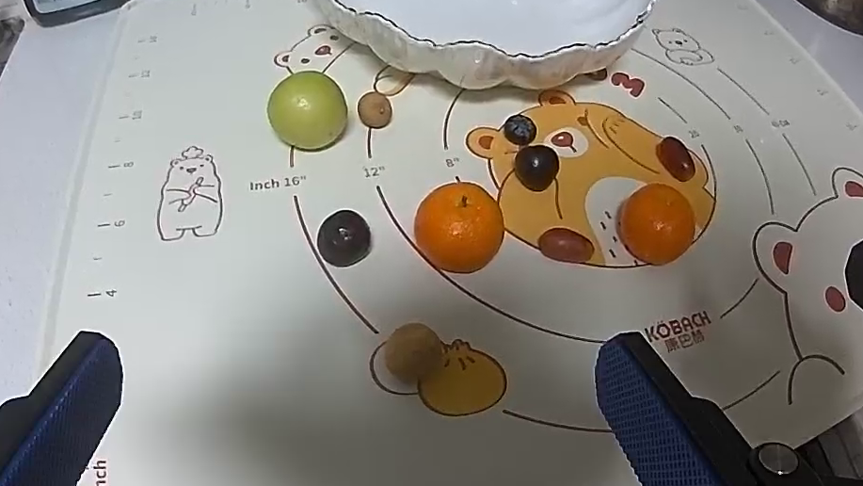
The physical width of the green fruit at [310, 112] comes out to 0.048 metres.
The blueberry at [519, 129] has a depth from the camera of 0.365 metres.
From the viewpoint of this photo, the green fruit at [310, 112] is 0.341 metres away.
